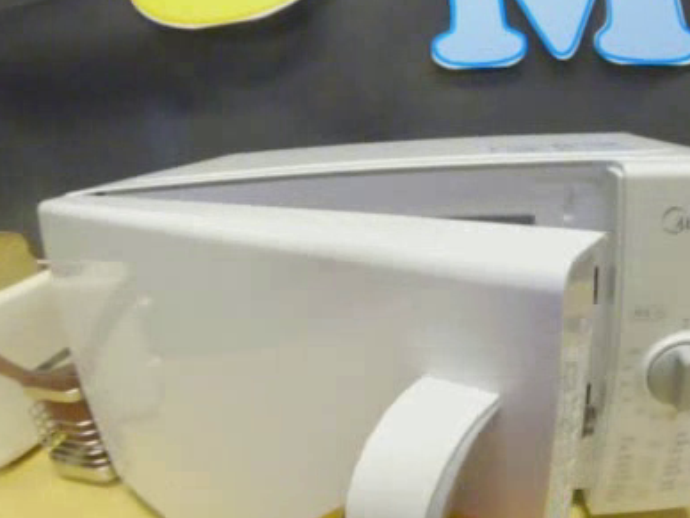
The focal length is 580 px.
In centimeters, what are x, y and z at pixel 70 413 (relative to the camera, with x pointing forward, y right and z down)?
(43.7, -24.1, 15.1)

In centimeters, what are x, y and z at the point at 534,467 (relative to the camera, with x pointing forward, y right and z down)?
(11.8, 4.3, 5.5)

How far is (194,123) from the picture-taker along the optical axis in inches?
28.57

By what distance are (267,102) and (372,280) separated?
0.634 metres

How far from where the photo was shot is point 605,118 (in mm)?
650

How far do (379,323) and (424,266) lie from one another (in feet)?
0.074

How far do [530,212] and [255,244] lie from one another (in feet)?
0.616

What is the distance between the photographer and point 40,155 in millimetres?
747

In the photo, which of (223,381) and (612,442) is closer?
(223,381)

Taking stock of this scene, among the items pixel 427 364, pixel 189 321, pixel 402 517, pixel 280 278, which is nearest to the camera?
pixel 402 517

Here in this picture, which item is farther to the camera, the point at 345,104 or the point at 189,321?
the point at 345,104

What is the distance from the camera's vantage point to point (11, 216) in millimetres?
773

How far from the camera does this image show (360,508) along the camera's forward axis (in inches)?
4.46

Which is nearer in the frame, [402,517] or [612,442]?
[402,517]

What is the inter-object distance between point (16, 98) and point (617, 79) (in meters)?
0.853

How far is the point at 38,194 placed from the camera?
0.762 meters

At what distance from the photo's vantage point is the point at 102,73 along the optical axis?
0.713 m

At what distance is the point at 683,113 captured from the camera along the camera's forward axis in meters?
0.624

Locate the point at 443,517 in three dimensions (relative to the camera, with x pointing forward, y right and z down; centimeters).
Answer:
(10.8, 2.0, 6.3)

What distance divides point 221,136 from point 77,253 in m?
0.469

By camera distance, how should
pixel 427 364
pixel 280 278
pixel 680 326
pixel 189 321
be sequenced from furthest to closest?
1. pixel 680 326
2. pixel 189 321
3. pixel 280 278
4. pixel 427 364

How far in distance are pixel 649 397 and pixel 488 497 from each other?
8.44 inches

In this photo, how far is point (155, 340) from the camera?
241mm
